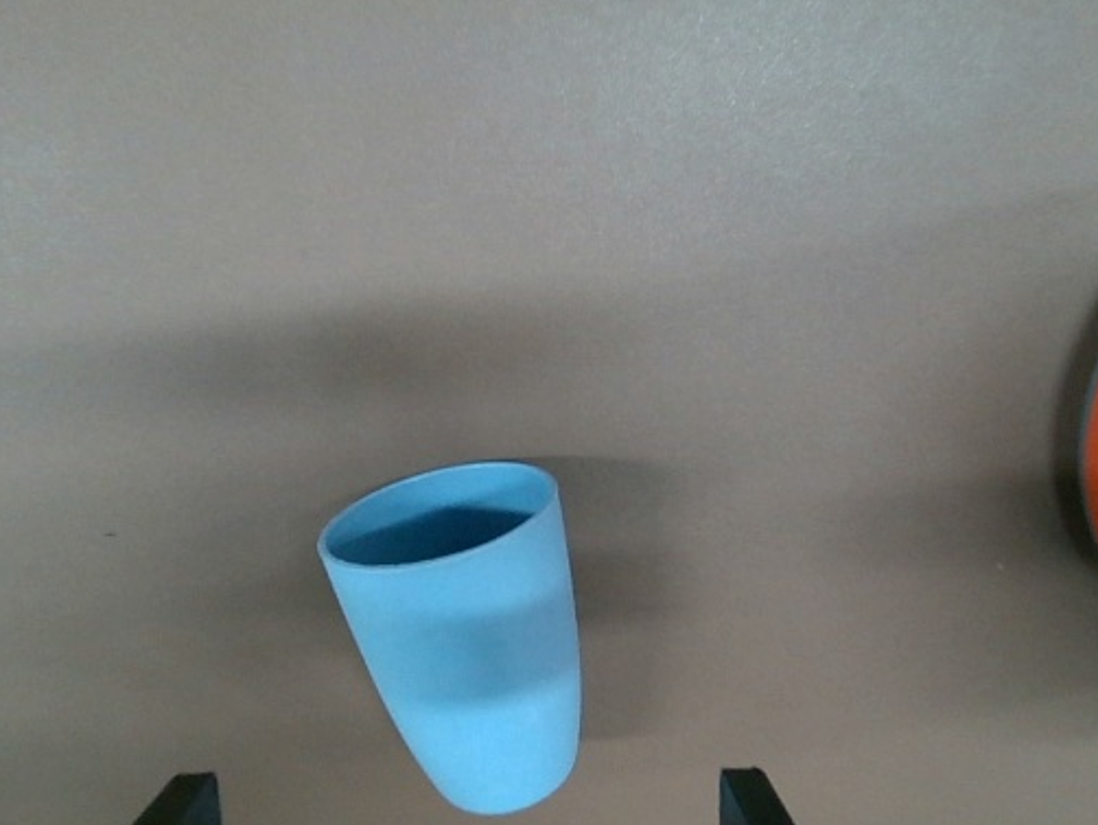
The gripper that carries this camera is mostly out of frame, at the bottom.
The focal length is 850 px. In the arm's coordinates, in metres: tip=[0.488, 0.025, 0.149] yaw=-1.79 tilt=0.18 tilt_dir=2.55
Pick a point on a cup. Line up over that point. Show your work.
Cup: pixel (447, 567)
Where the gripper would land: (511, 578)
Gap right in the picture ≈ -0.019 m
Gap up in the picture ≈ 0.006 m
Picture right, in the arm's axes = (cos(yaw), sin(yaw)) = (cos(-1.79), sin(-1.79)) = (-0.217, -0.976)
Picture up, in the arm's axes = (-sin(yaw), cos(yaw)) = (0.976, -0.217)
Move = gap right × picture right + gap up × picture up = -0.019 × (-0.217, -0.976) + 0.006 × (0.976, -0.217) = (0.010, 0.017) m
Target = tip + move = (0.488, 0.025) + (0.010, 0.017) = (0.498, 0.042) m
Distance to move = √(0.010² + 0.017²) = 0.01972 m
Lined up before moving (within 0.02 m)? 0.01972 < 0.02, so yes
